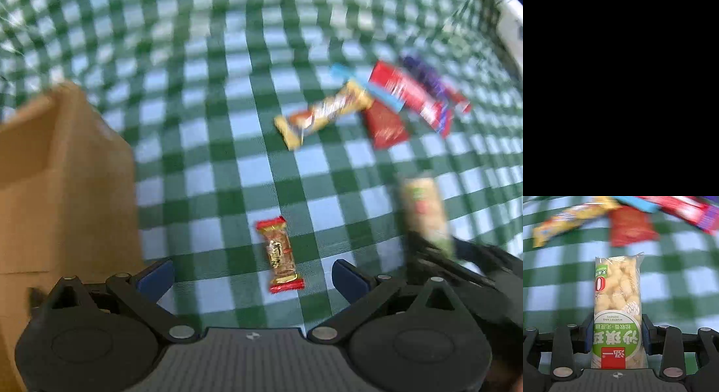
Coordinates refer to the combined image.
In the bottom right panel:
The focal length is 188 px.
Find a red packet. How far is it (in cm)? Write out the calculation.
Pixel: (630, 226)
Endpoints: (610, 229), (650, 220)
Span in pixels = sqrt((650 - 610)^2 + (229 - 220)^2) = 41 px
Actual span: about 5.5 cm
Depth = focal length * actual span / span in pixels = 188 * 5.5 / 41 = 25.2 cm
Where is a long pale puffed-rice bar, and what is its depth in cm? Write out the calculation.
Pixel: (616, 306)
Endpoints: (593, 312), (641, 310)
Span in pixels = sqrt((641 - 593)^2 + (312 - 310)^2) = 48 px
Actual span: about 3.3 cm
Depth = focal length * actual span / span in pixels = 188 * 3.3 / 48 = 12.9 cm
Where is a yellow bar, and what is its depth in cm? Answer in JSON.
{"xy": [572, 218], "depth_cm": 23.9}
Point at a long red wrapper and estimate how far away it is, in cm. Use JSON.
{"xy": [680, 206], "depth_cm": 24.9}
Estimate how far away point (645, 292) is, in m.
0.190
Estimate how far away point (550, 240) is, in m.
0.246
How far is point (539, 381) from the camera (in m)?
0.049
